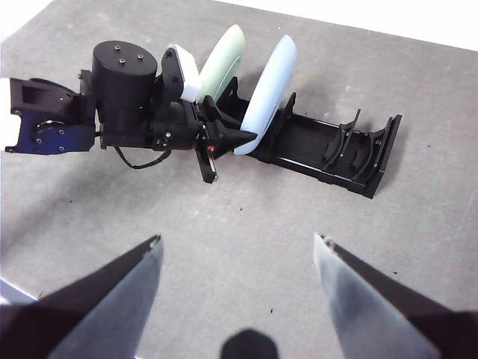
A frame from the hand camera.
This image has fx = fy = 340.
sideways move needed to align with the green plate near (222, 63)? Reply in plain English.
The side offset from the fingertips to the green plate near (222, 63) works out to 3.2 centimetres to the left.
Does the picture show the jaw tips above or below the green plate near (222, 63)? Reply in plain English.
In the picture, the jaw tips are below the green plate near (222, 63).
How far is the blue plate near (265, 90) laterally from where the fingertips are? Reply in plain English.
The sideways correction needed to align the end effector with the blue plate near (265, 90) is 2.8 centimetres to the right.
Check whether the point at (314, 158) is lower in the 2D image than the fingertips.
No.
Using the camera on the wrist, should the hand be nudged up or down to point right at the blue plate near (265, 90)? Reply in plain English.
Judging by the wrist camera, the tool tip reaches alignment with the blue plate near (265, 90) by moving up.
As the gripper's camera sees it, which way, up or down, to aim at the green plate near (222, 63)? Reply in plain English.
In the camera picture, the jaws need to travel toward the green plate near (222, 63) by going up.
